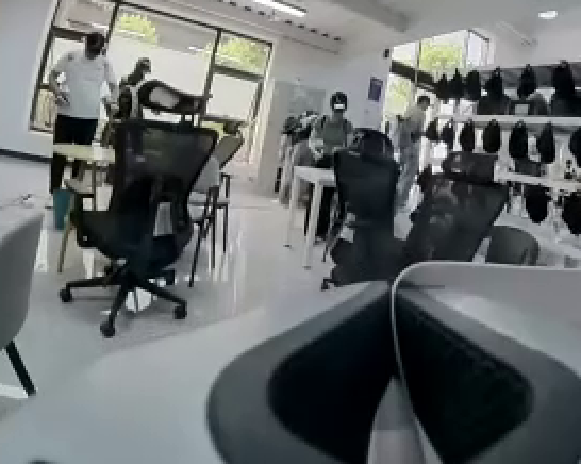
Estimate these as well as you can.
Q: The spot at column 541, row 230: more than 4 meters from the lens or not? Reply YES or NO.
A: NO
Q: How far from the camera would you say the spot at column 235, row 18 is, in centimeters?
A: Somewhere near 405.6 centimeters.
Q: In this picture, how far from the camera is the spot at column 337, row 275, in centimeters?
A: The depth is 152.8 centimeters.
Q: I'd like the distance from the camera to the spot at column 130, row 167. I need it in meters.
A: That's 1.365 meters.
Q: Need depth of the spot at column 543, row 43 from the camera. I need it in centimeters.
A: Looks like 468.7 centimeters.
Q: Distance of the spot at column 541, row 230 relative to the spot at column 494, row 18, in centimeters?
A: It's about 234.5 centimeters.
